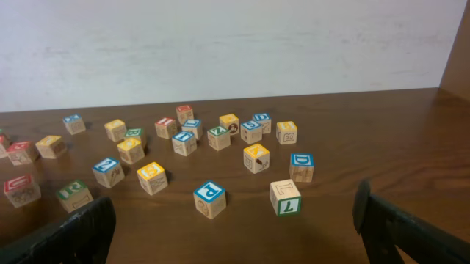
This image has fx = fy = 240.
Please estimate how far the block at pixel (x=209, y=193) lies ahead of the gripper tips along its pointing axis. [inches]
The block at pixel (x=209, y=193): 6.5 in.
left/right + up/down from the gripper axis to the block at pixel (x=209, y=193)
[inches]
It's 1.2 in to the left and 4.8 in down in the gripper's frame.
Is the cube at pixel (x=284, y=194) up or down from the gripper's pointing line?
In the end effector's frame, pointing straight at the cube at pixel (x=284, y=194) requires the gripper to move down.
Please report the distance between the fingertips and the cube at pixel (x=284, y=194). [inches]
About 8.3 in.
